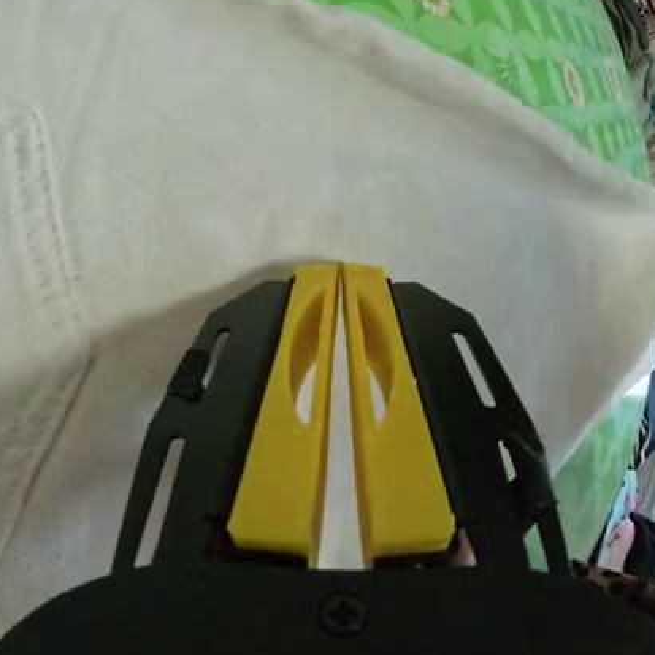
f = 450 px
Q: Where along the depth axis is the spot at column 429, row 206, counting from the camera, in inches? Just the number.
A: 9.5
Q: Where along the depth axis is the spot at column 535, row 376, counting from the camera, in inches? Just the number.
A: 12.5
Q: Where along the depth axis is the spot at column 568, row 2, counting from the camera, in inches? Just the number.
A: 18.7
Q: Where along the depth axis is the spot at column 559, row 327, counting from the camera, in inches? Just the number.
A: 13.3
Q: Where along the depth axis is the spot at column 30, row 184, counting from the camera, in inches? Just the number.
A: 4.7
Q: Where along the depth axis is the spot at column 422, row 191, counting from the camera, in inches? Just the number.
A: 9.4
